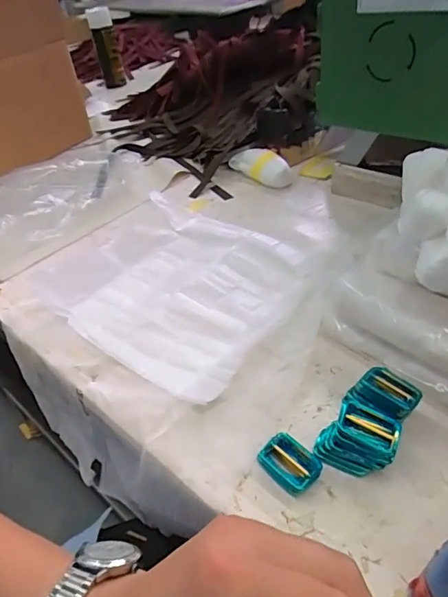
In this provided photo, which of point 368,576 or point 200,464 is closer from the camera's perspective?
point 368,576

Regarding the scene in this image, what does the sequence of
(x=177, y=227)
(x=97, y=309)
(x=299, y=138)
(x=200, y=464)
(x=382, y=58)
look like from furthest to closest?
(x=299, y=138) > (x=177, y=227) > (x=97, y=309) > (x=382, y=58) > (x=200, y=464)

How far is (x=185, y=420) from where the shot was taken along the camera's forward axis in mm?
393

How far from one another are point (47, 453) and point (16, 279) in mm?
883

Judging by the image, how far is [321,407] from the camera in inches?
15.59

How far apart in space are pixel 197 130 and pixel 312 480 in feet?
2.358

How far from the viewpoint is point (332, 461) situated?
35.0 centimetres

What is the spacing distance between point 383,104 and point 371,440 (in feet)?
1.015

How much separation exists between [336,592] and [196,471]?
0.181 m

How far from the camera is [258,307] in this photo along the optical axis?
0.493 meters

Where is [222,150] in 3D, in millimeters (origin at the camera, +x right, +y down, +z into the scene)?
(-3, -268, 807)

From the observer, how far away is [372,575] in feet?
0.958

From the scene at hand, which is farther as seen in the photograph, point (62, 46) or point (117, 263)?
point (62, 46)

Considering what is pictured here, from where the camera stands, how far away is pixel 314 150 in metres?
0.793

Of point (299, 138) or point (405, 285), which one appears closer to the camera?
point (405, 285)

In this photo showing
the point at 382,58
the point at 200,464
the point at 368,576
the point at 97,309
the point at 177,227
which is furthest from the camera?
the point at 177,227

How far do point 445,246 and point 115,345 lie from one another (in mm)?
320

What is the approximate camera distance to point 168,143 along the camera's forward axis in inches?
35.32

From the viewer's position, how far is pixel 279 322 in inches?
18.06

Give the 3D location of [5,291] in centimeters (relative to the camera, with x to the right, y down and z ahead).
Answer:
(-28.1, -0.9, 57.4)

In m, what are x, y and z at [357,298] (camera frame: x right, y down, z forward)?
(0.120, 0.000, 0.402)

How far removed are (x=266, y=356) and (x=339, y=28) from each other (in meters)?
0.312

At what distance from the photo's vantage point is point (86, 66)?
148.6 cm
